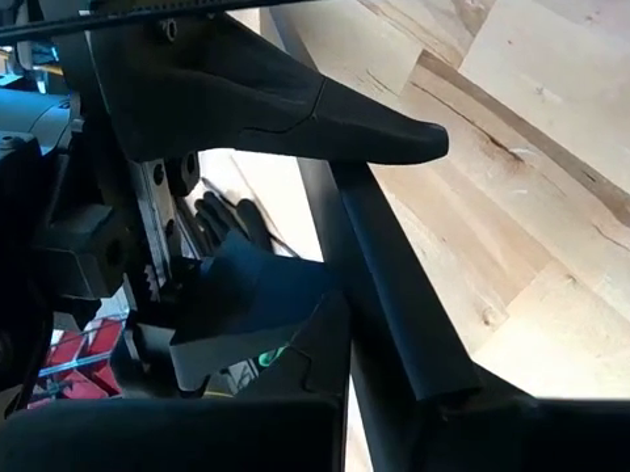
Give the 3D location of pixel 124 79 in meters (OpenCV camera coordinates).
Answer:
(-0.043, -0.035, 0.097)

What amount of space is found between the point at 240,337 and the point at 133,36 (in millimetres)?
88

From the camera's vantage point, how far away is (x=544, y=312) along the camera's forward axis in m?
0.22

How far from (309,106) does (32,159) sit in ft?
0.23

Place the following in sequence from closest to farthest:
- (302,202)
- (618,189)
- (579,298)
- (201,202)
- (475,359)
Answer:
(618,189) < (579,298) < (475,359) < (302,202) < (201,202)

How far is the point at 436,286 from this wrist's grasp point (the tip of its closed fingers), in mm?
185

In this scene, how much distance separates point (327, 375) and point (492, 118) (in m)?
0.21

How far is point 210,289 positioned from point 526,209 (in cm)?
16.9

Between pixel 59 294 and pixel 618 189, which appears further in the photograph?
pixel 618 189

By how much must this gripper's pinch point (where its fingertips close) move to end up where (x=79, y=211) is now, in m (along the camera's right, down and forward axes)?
(-0.075, -0.027, 0.004)

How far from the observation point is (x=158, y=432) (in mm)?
35

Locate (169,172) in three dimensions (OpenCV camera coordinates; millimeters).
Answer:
(-49, -22, 145)

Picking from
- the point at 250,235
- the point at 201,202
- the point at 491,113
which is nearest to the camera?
the point at 491,113

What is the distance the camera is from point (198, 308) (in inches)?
5.68

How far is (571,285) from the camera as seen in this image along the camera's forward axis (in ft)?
0.68

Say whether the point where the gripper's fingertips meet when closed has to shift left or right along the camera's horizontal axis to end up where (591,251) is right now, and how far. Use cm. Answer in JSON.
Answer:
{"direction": "right", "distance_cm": 12.0}

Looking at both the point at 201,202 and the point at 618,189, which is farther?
the point at 201,202

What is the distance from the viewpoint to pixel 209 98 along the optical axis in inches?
3.96

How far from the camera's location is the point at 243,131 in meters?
0.10

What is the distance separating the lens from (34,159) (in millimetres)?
106

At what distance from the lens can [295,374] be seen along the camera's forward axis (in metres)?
0.06

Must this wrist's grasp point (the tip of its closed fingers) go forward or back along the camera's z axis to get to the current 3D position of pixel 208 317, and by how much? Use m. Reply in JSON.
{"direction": "forward", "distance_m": 0.032}

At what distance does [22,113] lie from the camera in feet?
0.39

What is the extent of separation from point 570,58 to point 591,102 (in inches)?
0.94

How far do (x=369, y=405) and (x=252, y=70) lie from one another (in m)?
0.09

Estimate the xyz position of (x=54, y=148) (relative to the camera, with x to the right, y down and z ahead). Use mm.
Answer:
(-67, -22, 110)

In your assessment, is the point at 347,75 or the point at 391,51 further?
the point at 347,75
